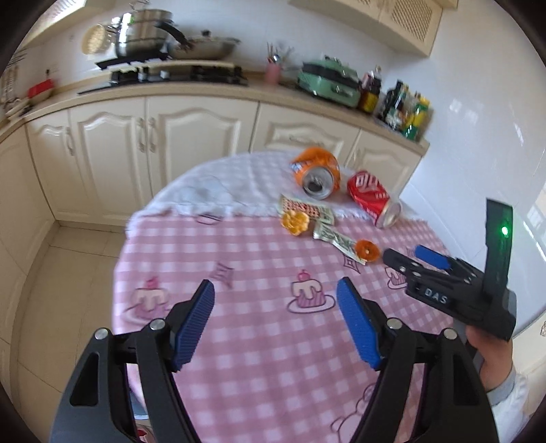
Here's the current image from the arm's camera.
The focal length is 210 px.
crushed red can position in the image = (x=374, y=198)
point (x=315, y=241) depth (cm) = 26.7
crushed orange can pixel = (x=317, y=170)
pale wrapper pixel = (x=336, y=239)
can see the patterned wrapper = yes
